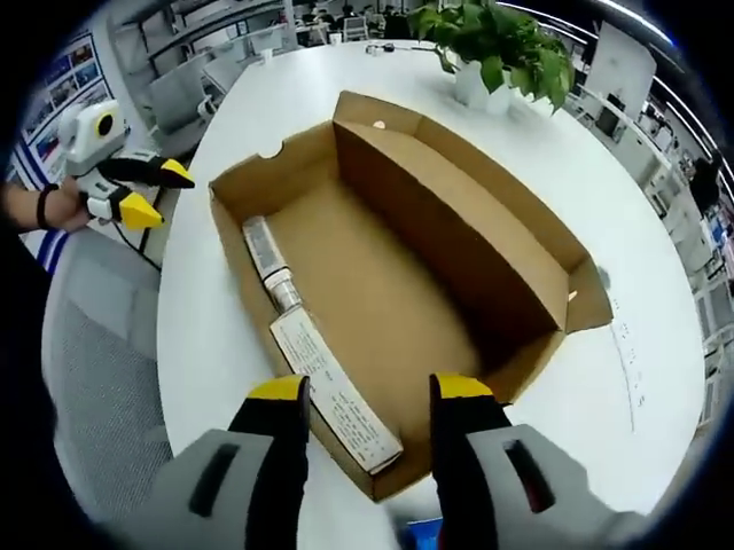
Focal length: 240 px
Prompt: How much distance separates the camera from the point at (513, 395)? [centimetres] No need to be exact.
Response: 10 cm.

Prompt: How much distance separates the camera from the open shoe box at pixel (390, 288)? [centimetres] No need to be exact.
Response: 23 cm.

Prompt: How much distance separates the camera from the white desk at pixel (229, 332)? [centimetres] No need to be exact.
Response: 21 cm.

Prompt: How much distance separates the camera from the point at (334, 325)? [centimetres] No need to be exact.
Response: 21 cm.

Prompt: How much distance separates the camera from the point at (367, 178)? [centimetres] No need to be exact.
Response: 24 cm.

Prompt: How much distance separates the camera from the point at (443, 157)? [centimetres] No need to be exact.
Response: 29 cm.

Prompt: So how far away from us is the point at (329, 214) in this picture? [centimetres] No need to be exact.
Response: 27 cm.

Prompt: Give me the depth of the point at (348, 395). [centimetres] No need to be exact.
Response: 13 cm.

